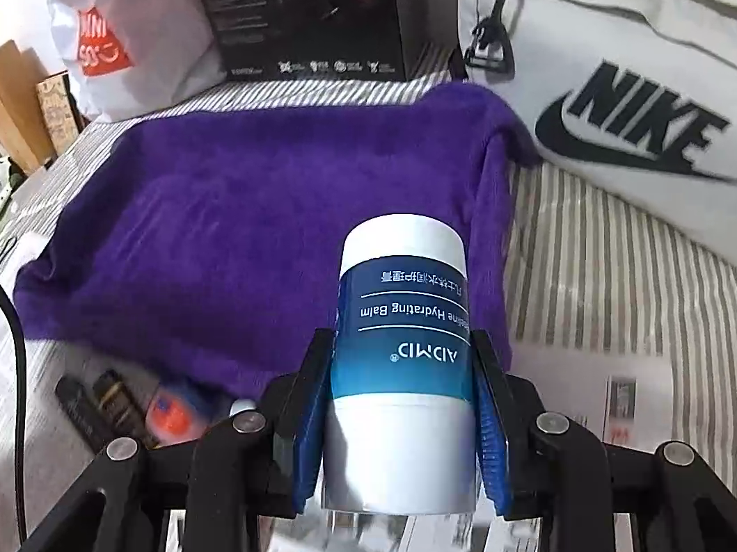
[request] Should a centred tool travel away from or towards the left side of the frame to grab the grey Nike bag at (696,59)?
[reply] away from
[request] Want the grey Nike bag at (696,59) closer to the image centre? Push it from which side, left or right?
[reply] right
